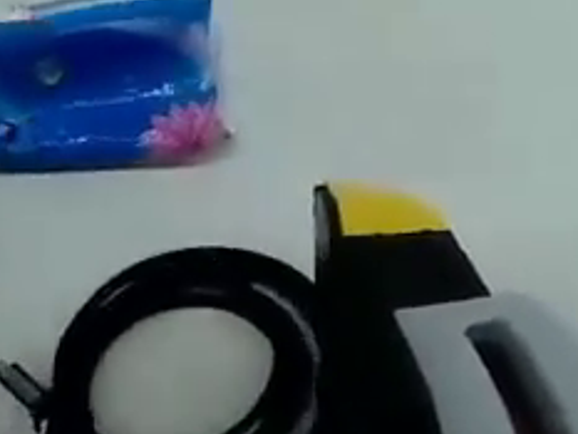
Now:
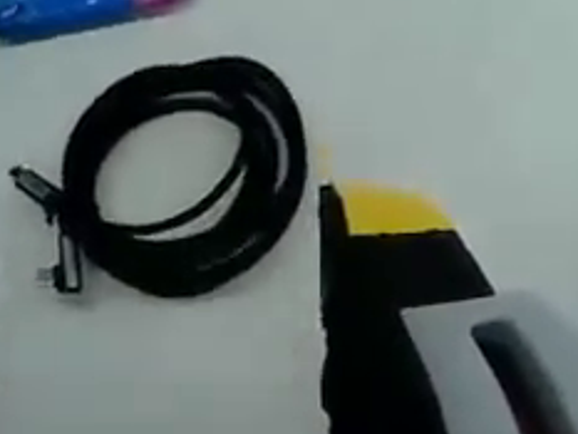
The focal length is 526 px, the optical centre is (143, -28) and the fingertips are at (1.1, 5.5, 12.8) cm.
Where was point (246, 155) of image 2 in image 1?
[273, 389]
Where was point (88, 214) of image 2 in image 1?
[81, 426]
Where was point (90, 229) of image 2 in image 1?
out of view
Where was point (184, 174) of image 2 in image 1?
[198, 398]
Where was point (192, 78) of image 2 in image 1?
[215, 273]
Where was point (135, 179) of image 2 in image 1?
[139, 387]
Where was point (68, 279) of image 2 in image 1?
out of view
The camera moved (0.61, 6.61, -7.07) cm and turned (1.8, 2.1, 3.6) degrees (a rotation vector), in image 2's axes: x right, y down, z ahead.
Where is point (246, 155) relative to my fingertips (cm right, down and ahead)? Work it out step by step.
Same point in image 1: (273, 389)
Lens distortion: too large to triangulate
Depth by eye ≈ 20.0 cm
Right of the camera ≈ 4.2 cm
Down from the camera ≈ 7.4 cm
Offset = (right, down, depth) − fingertips = (4.2, 7.4, 20.0) − (1.1, 5.5, 12.8) = (3.1, 1.9, 7.2) cm
If I closed now, would that point be between the fingertips? no
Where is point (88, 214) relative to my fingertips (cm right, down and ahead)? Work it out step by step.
Same point in image 1: (81, 426)
Lens distortion: too large to triangulate
Depth by eye ≈ 19.6 cm
Right of the camera ≈ -2.2 cm
Down from the camera ≈ 9.8 cm
Offset = (right, down, depth) − fingertips = (-2.2, 9.8, 19.6) − (1.1, 5.5, 12.8) = (-3.3, 4.3, 6.8) cm
If I closed now, would that point be between the fingertips? no
